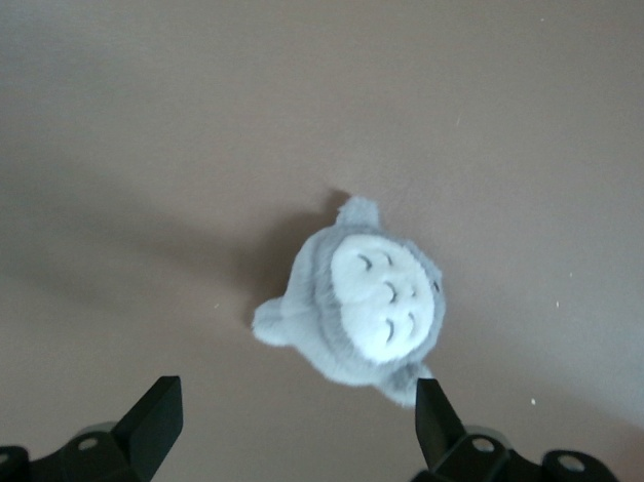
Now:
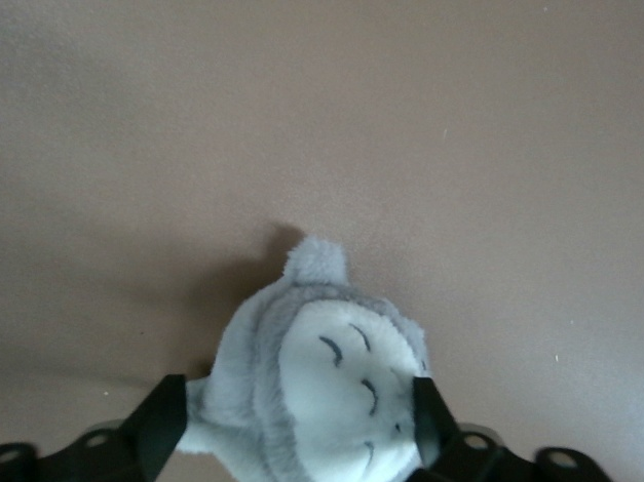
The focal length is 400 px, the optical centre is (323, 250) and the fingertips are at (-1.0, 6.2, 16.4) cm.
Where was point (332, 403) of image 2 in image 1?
[365, 293]
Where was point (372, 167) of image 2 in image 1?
[401, 149]
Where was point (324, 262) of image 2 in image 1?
[362, 212]
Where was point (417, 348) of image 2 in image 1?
[429, 271]
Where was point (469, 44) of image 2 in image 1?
[476, 50]
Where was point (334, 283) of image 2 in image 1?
[370, 226]
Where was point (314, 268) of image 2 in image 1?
[356, 216]
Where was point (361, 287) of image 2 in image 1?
[391, 233]
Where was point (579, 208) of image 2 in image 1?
[576, 180]
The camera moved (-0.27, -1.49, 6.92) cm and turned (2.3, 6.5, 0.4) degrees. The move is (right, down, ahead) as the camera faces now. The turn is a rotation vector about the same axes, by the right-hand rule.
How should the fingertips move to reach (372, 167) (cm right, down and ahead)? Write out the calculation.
In image 1: (401, 149)
Lens distortion: small
With the camera's turn undone = (401, 149) rotated by (-2.3, -6.5, -0.4) degrees = (354, 167)
Parallax in x = 354 - 372 = -18 px
Pixels from centre = 354 - 323 = 31 px
Depth = (focal length * move right - pixels from centre * move ahead) / parallax = (400 * (-0.27) - 31 * 6.92) / (-18) = (-108 - 214.52) / (-18) = -322.52 / (-18) = 17.9 cm
Right of the camera = (x - centre x) * depth / focal length = (372 - 323) * 17.9 / 400 = 2.2 cm
Down from the camera = (y - centre y) * depth / focal length = (167 - 250) * 17.9 / 400 = -3.7 cm
Offset = (right, down, depth) - fingertips = (2.2, -3.7, 17.9) - (-1.0, 6.2, 16.4) = (3.2, -9.9, 1.5) cm
Between the fingers? no
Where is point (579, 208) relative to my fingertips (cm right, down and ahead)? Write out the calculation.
In image 1: (576, 180)
Lens distortion: small
With the camera's turn undone = (576, 180) rotated by (-2.3, -6.5, -0.4) degrees = (515, 199)
Parallax in x = 515 - 579 = -64 px
Pixels from centre = 515 - 323 = 192 px
Depth = (focal length * move right - pixels from centre * move ahead) / parallax = (400 * (-0.27) - 192 * 6.92) / (-64) = (-108 - 1328.64) / (-64) = -1436.64 / (-64) = 22.4 cm
Right of the camera ≈ 14.5 cm
Down from the camera ≈ -2.4 cm
Offset = (right, down, depth) - fingertips = (14.5, -2.4, 22.4) - (-1.0, 6.2, 16.4) = (15.5, -8.6, 6.0) cm
Between the fingers? no
